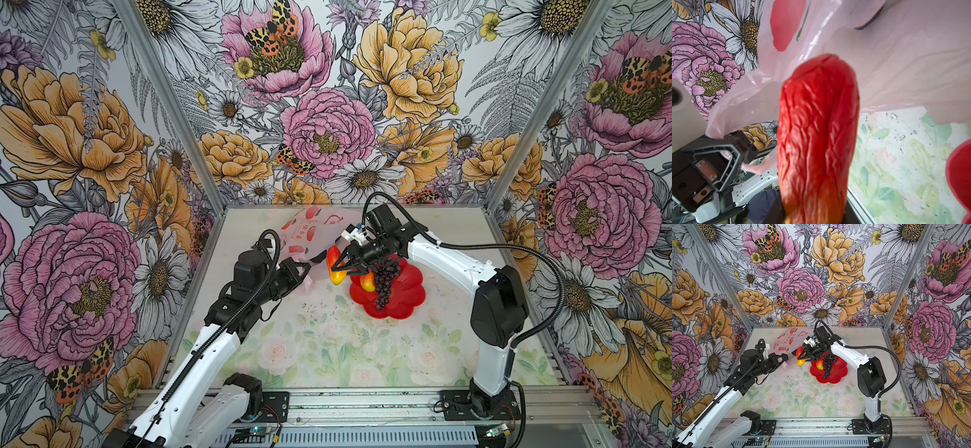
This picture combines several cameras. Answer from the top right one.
[INFO] depth of the spot at (x=935, y=171) (centimetres): 19.9
[INFO] depth of the spot at (x=700, y=197) (centimetres): 13.1
[INFO] depth of the spot at (x=920, y=173) (centimetres): 21.6
[INFO] depth of the spot at (x=739, y=23) (centimetres): 42.1
[INFO] depth of the spot at (x=680, y=191) (centimetres): 11.8
[INFO] depth of the spot at (x=709, y=194) (centimetres): 13.9
